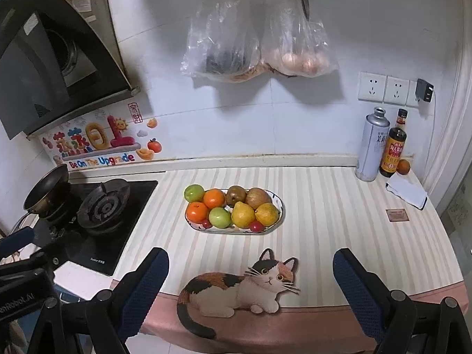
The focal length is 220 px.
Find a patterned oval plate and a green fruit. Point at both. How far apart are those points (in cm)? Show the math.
Patterned oval plate: at (234, 230), depth ≈ 55.9 cm
Green fruit: at (219, 216), depth ≈ 54.6 cm
Gap across the image ≈ 5.4 cm
Depth gap = 55.9 - 54.6 = 1.3 cm
Distance = √(gap across the image² + depth gap²) = √(5.4² + 1.3²) = 5.6 cm
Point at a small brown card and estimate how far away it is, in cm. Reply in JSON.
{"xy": [397, 215], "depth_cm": 53.4}
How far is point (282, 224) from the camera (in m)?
0.573
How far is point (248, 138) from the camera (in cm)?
70.0
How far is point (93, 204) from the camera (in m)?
0.678
